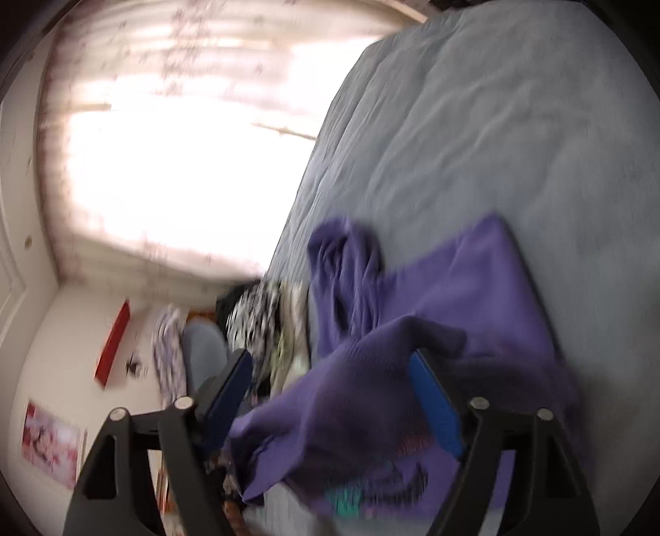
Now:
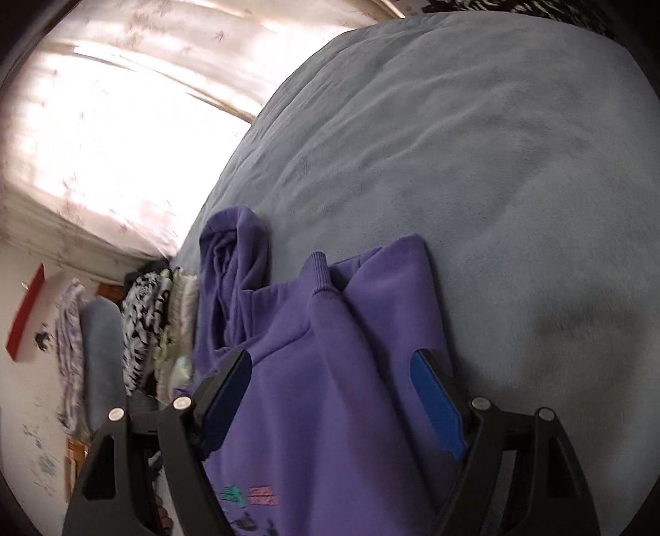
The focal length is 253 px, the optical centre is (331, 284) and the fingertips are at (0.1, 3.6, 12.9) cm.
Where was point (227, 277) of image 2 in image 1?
[343, 276]
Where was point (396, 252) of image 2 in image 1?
[484, 228]
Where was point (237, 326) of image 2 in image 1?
[363, 311]
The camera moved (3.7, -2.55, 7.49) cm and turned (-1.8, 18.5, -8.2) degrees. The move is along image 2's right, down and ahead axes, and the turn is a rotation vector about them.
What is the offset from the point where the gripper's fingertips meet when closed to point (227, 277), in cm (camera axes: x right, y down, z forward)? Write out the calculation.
In image 1: (343, 276)
Lens distortion: too large to triangulate
Estimated depth ~ 34.3 cm
Right of the camera ~ -15.0 cm
Down from the camera ~ -0.9 cm
From the fingertips = (right, down, depth) - fingertips = (-15.0, -0.9, 34.3) - (0.1, 3.6, 12.9) = (-15.1, -4.5, 21.4) cm
Between the fingers? no
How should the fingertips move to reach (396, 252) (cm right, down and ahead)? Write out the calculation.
In image 1: (484, 228)
Lens distortion: too large to triangulate
Estimated depth ~ 15.3 cm
Right of the camera = (x - centre x) * depth / focal length = (396 - 331) * 15.3 / 253 = 3.9 cm
Down from the camera = (y - centre y) * depth / focal length = (252 - 284) * 15.3 / 253 = -1.9 cm
From the fingertips = (right, down, depth) - fingertips = (3.9, -1.9, 15.3) - (0.1, 3.6, 12.9) = (3.8, -5.5, 2.4) cm
Between the fingers? no
